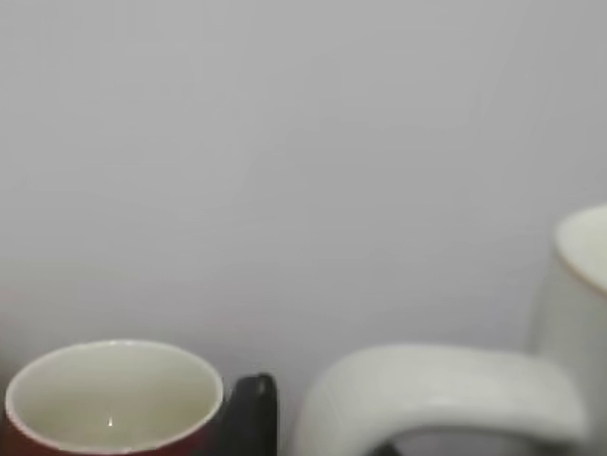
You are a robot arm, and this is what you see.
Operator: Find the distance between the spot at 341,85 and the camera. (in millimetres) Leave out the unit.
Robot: 334
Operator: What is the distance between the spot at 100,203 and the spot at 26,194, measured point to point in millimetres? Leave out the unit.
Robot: 37
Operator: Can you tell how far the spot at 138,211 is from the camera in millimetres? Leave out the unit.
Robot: 361
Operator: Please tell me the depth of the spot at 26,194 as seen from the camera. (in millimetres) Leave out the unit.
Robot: 361
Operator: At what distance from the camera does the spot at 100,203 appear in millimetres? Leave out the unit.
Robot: 361
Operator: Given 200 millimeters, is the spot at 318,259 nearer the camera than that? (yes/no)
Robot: no
